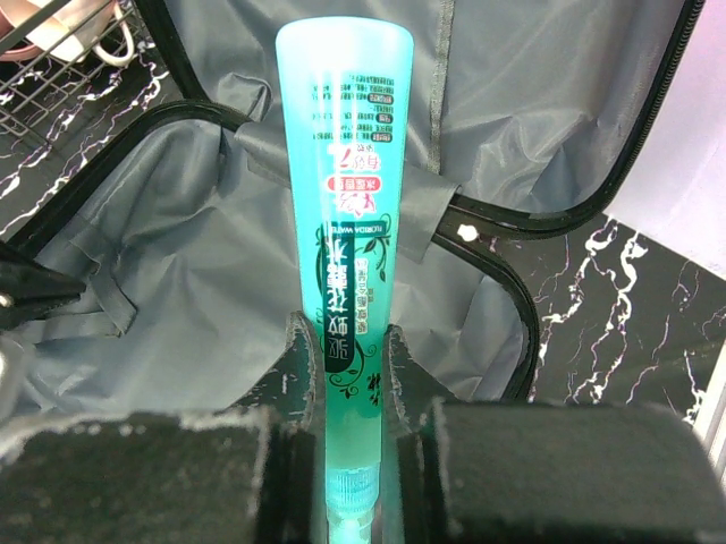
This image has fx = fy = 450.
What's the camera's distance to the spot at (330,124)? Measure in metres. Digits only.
0.11
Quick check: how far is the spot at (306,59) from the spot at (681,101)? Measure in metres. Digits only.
0.37
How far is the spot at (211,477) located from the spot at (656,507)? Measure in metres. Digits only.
0.03
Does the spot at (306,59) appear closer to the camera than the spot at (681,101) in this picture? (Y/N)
Y
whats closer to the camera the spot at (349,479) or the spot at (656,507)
spot at (656,507)
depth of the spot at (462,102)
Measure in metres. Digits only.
0.38
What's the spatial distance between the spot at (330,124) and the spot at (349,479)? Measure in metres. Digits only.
0.11
